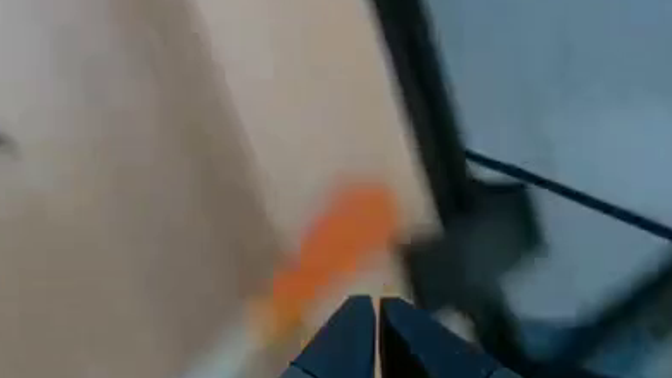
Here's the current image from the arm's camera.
Query: Next, the distance between pixel (21,93) and pixel (45,52). In millimeters, please.
Result: Around 13 mm, point to point.
Query: Quick one: depth of pixel (415,332) in millimeters?
Result: 84 mm from the camera.
Query: From where this photo was taken, how far away is pixel (21,93) in millimeters?
Result: 140 mm from the camera.
Query: Judging by depth only, is pixel (45,52) nearer to the viewer than pixel (439,342)?
Result: no
Query: In this image, is pixel (334,344) over 200 mm away from the camera?
Result: no
